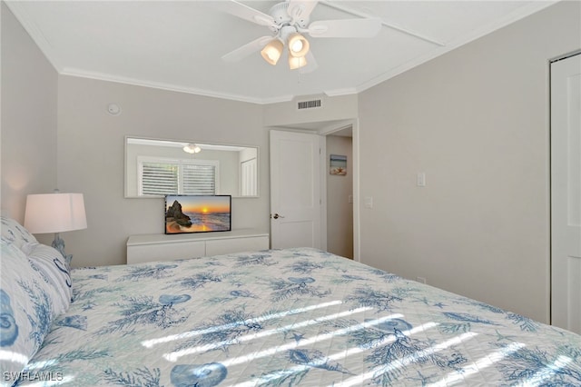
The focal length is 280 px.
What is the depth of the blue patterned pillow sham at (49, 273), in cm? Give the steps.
Edges: (32, 243), (64, 312)
Real span ≈ 32.3 cm
Apparent span = √((64 − 32)² + (312 − 243)²) = 76 px
Distance = focal length × real span / apparent span = 280 × 32.3 / 76 = 119.0 cm
